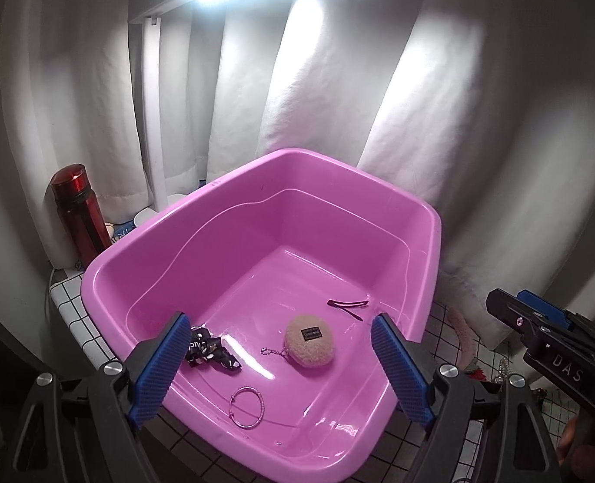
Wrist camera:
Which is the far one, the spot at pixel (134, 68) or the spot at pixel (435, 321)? the spot at pixel (435, 321)
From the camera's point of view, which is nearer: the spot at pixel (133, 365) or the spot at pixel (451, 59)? the spot at pixel (133, 365)
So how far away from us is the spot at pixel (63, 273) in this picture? 35.0 cm
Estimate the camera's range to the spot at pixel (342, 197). 39.6 cm
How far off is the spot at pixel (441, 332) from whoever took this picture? 40.8 cm
